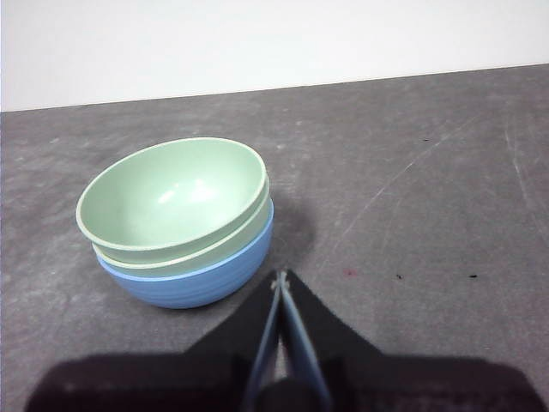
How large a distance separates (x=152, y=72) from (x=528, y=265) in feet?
2.372

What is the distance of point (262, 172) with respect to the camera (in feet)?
0.905

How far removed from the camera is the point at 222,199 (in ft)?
1.201

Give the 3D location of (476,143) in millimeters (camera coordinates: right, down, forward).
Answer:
(231, -72, 461)

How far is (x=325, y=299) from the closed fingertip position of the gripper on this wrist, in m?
0.173

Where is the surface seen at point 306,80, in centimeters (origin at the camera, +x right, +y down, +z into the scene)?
(4.8, -23.8, 74.0)

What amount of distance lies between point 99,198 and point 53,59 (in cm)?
65.0

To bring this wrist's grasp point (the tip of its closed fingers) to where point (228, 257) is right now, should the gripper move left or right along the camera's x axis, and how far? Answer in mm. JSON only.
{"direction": "left", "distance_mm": 36}

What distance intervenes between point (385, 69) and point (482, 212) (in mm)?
441

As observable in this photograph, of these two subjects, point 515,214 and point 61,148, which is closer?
point 515,214

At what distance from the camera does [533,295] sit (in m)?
0.267

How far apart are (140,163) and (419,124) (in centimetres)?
37.3

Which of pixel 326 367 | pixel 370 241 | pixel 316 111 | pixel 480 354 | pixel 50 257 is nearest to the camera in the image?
pixel 326 367

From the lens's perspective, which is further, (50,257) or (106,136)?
(106,136)

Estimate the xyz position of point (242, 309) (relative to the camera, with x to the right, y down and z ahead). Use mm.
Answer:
(-10, 27, 99)

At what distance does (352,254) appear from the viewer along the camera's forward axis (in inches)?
12.87

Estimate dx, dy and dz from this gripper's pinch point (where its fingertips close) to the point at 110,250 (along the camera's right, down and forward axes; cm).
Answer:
(-10.6, -0.2, 11.6)

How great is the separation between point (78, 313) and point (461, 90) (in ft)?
1.977

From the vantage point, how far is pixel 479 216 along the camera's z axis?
1.136 feet

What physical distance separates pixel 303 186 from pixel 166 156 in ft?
0.517

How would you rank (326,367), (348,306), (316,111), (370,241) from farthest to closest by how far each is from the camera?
1. (316,111)
2. (370,241)
3. (348,306)
4. (326,367)

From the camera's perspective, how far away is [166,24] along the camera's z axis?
0.718 m

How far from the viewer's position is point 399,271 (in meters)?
0.303

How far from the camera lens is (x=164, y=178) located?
346 millimetres

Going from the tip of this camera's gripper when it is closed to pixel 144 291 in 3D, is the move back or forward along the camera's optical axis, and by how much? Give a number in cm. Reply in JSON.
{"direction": "forward", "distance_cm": 13.4}

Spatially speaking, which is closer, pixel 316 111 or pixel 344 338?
pixel 344 338

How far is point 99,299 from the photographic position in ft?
1.051
